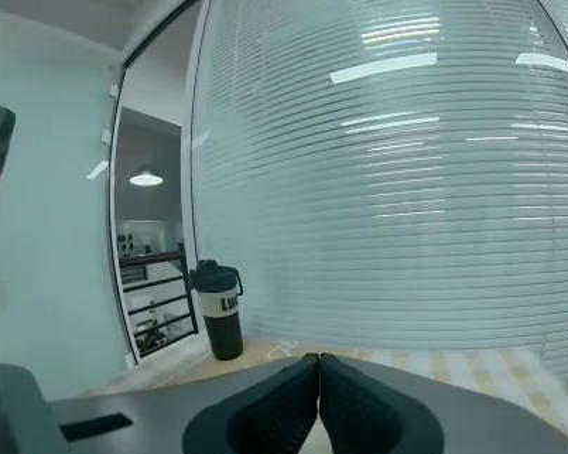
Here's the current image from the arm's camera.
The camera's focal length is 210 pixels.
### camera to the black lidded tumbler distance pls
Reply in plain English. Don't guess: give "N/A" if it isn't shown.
Relative to the camera, the black lidded tumbler sits at a depth of 17.1 inches.

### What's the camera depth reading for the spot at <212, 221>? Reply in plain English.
The distance from the camera to the spot at <212, 221> is 25.2 inches.

